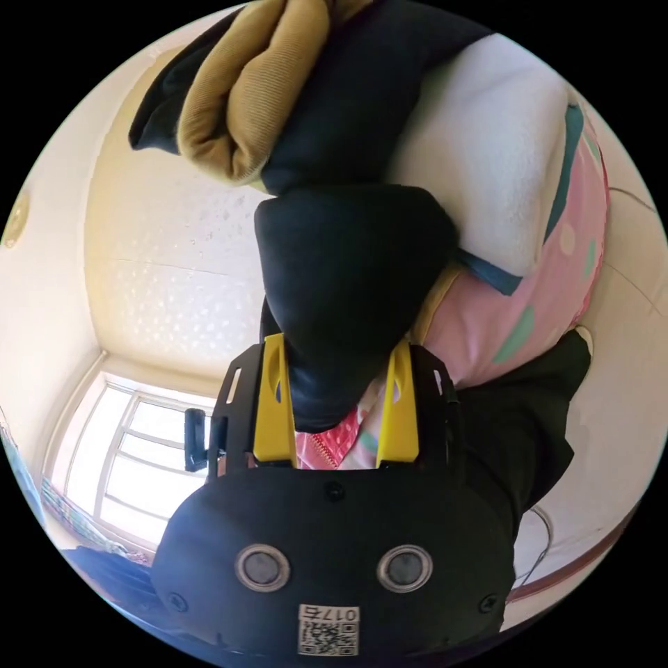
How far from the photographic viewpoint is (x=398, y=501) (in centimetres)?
4.0

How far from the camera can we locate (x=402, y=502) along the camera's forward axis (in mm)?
40

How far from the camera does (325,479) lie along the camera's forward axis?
0.05m

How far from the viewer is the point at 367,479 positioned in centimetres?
4.6

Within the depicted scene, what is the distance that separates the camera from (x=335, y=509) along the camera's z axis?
39mm

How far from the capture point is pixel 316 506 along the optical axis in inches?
1.57

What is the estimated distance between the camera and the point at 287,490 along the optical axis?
4.3 centimetres
